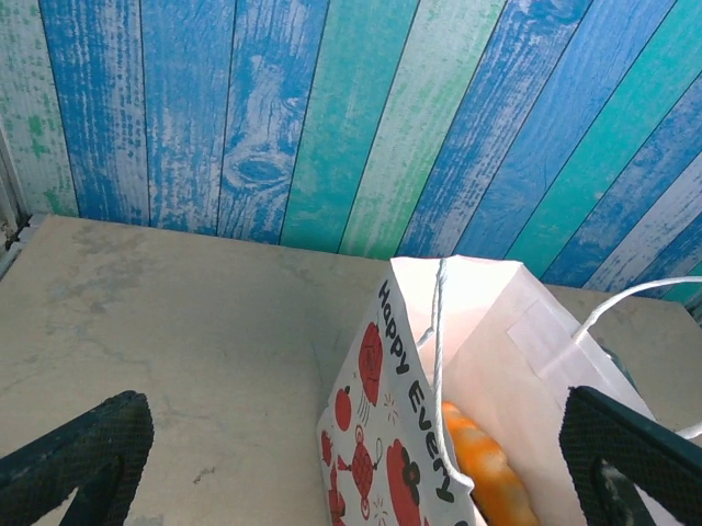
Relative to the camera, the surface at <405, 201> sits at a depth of 64.3 centimetres.
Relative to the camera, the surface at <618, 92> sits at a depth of 55.1 centimetres.
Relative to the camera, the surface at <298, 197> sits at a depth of 62.2 centimetres.
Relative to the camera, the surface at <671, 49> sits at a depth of 51.8 centimetres.
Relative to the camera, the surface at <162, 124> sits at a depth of 52.8 centimetres.
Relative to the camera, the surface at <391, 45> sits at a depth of 49.1 centimetres.
